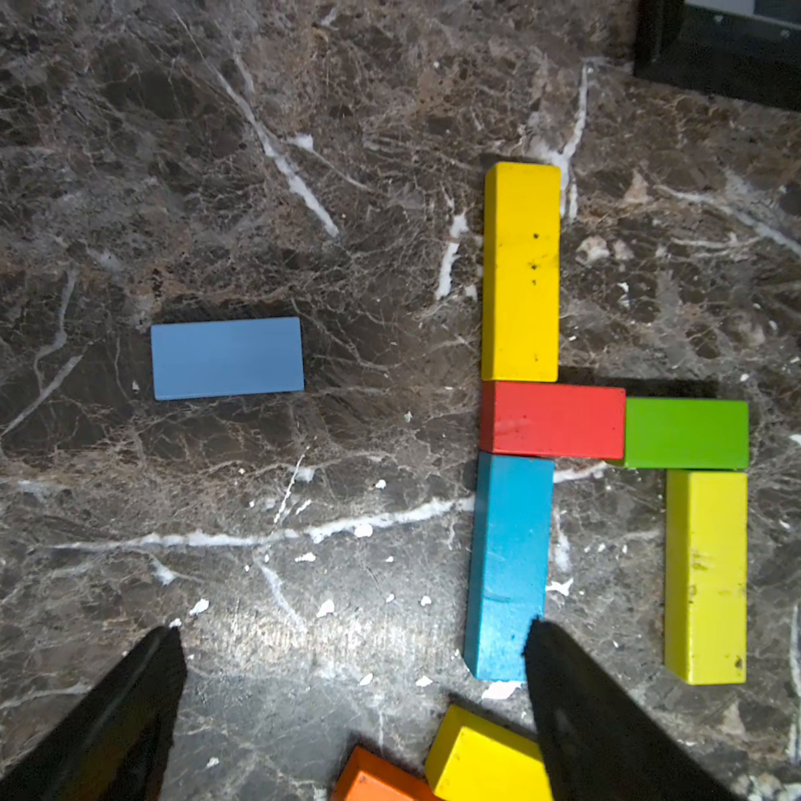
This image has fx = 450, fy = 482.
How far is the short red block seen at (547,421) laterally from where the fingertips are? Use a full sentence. In the left-right direction, the short red block seen at (547,421) is displaced from the claw by 8.6 centimeters right.
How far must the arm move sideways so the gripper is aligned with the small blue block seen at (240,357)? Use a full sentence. Seen from the wrist camera, the small blue block seen at (240,357) is offset from the fingertips by 4.4 centimeters left.
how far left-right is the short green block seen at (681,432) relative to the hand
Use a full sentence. With respect to the gripper tips, the lateral displacement of the short green block seen at (681,432) is 14.8 centimeters right.
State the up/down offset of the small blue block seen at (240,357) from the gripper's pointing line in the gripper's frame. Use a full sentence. Viewed through the wrist-mounted camera, the small blue block seen at (240,357) is displaced vertically from the gripper's boresight by 1.6 centimeters up.
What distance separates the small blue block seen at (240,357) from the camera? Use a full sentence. Along the camera's viewing axis, the small blue block seen at (240,357) is 18.5 centimeters out.
